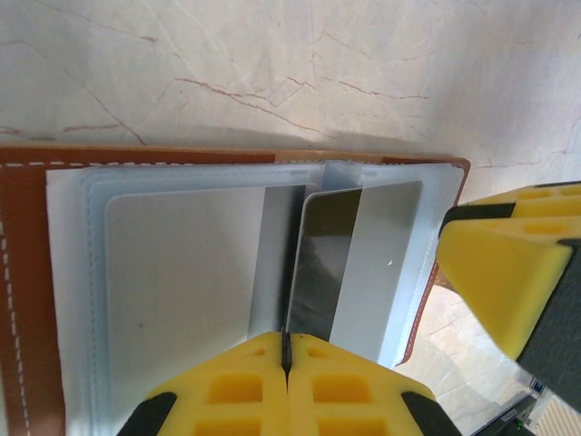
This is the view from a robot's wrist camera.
Query: Do you think the spot at (487,385) or the spot at (171,388) is closer to the camera? Use a full sentence.
Result: Of the two, the spot at (487,385) and the spot at (171,388), the one nearest the camera is the spot at (171,388).
Query: Let me check the distance from the grey credit card at (322,263) to the spot at (138,194). No need to be exact. Use a full sentence.
Result: The actual distance between the grey credit card at (322,263) and the spot at (138,194) is close to 60 millimetres.
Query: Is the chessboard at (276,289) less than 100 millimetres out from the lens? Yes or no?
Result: I can't tell, because I don't see any chessboard.
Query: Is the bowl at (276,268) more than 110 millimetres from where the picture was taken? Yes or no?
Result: I can't see the bowl here.
Query: Distance of the open card holder at (27,299) from the lens? No need to be exact. Use a full sentence.
Result: The camera sees the open card holder at (27,299) at a depth of 70 millimetres.
